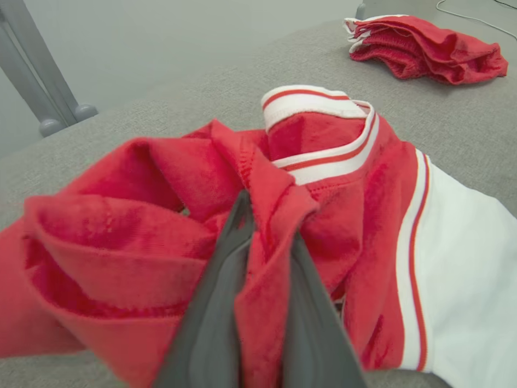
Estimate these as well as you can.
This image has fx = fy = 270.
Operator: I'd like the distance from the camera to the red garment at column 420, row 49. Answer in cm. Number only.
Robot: 28.6
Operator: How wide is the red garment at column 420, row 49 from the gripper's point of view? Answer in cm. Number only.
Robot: 5.6
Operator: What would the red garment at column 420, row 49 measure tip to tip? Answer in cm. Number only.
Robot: 19.3
